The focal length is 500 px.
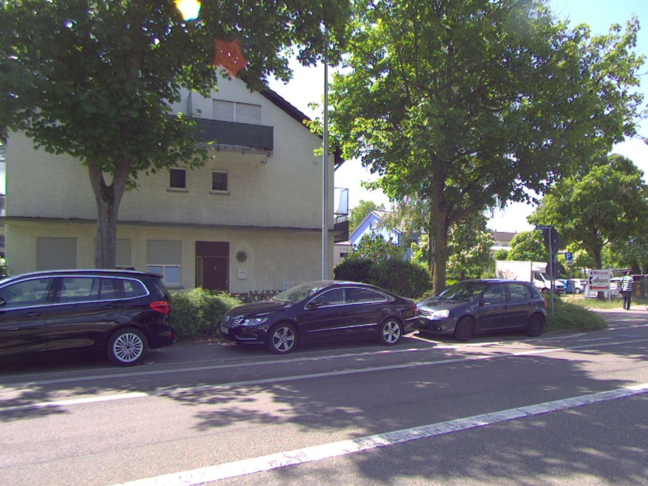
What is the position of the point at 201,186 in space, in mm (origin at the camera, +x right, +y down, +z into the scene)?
(-4791, -2100, 19688)

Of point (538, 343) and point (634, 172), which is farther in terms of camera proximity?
point (634, 172)

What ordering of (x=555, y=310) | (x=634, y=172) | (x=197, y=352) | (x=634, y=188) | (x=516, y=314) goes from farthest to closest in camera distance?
(x=634, y=172) > (x=634, y=188) > (x=555, y=310) > (x=516, y=314) > (x=197, y=352)

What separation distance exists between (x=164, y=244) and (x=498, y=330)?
40.7ft

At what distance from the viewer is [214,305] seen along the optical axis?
12.0 metres

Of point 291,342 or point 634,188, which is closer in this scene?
point 291,342

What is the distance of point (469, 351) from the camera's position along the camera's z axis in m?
9.60

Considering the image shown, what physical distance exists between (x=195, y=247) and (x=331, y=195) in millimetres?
6109

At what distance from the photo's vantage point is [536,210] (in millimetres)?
31847

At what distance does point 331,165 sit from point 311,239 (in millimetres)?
3298

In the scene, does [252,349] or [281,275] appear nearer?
[252,349]

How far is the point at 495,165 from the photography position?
52.1 ft

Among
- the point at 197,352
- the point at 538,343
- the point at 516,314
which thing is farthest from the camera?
the point at 516,314

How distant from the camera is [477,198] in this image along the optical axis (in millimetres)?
16125

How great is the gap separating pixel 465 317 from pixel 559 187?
21.8 m

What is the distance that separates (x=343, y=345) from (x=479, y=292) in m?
4.21

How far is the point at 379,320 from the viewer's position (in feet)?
37.4

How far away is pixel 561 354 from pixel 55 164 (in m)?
17.1

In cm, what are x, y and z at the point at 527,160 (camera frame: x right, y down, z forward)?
(644, -250, 1587)

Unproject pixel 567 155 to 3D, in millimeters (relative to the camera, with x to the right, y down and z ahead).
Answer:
(6779, -2316, 13904)

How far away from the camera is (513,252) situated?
5484 centimetres

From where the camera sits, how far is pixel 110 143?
10.8 m

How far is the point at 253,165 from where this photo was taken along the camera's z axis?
2048 cm
